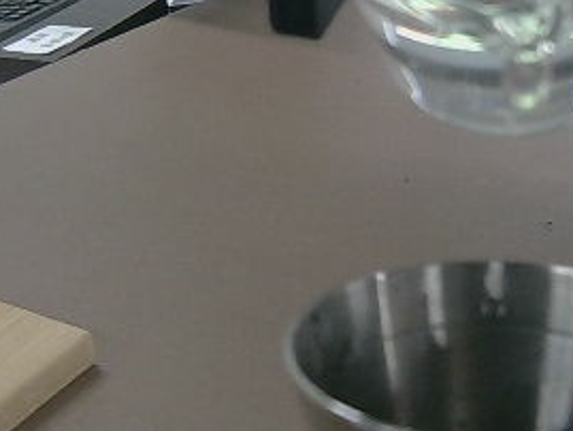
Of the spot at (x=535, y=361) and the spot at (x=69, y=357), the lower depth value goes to the spot at (x=535, y=361).
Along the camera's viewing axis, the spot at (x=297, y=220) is 56.0 centimetres out.
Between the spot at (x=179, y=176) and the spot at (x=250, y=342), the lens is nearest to the spot at (x=250, y=342).
